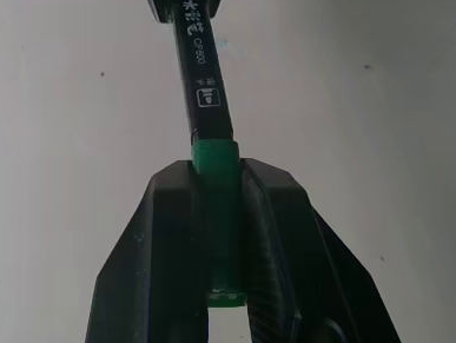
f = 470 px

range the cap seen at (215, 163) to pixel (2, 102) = 5 inches
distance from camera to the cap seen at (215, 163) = 4 inches
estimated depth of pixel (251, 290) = 3 inches
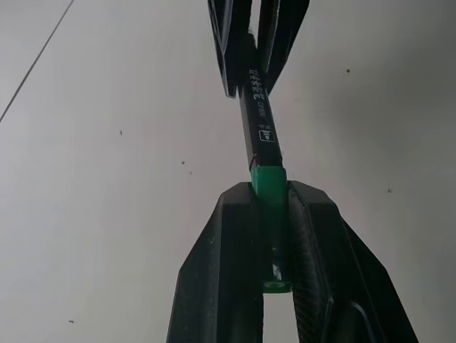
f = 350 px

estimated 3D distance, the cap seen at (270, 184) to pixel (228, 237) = 1 inch
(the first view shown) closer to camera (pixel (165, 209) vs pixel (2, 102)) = pixel (165, 209)
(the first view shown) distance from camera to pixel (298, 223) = 3 inches
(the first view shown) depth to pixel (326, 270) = 3 inches
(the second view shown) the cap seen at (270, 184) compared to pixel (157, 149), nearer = the cap seen at (270, 184)
